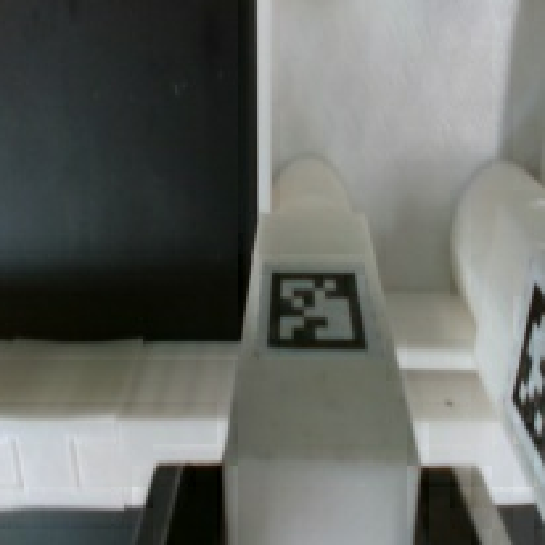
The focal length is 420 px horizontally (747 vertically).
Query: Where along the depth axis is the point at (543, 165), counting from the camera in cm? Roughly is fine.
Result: 14 cm
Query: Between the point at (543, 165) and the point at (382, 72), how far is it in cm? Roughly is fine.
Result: 6 cm
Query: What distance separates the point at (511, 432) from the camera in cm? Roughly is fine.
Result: 11 cm
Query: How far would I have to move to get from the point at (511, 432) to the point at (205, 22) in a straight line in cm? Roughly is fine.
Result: 12 cm
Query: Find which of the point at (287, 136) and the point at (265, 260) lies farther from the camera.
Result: The point at (287, 136)
